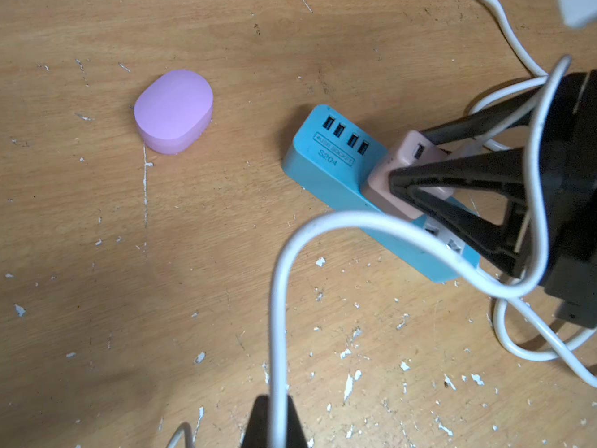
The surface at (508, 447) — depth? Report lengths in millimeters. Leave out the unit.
229
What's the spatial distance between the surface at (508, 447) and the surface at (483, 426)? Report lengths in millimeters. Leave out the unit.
23
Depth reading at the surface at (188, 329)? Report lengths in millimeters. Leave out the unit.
183
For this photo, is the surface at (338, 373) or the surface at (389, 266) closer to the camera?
surface at (338, 373)
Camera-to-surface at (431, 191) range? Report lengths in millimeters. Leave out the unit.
191
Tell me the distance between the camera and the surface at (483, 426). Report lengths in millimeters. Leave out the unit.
227
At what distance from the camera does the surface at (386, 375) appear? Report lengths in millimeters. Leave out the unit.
215
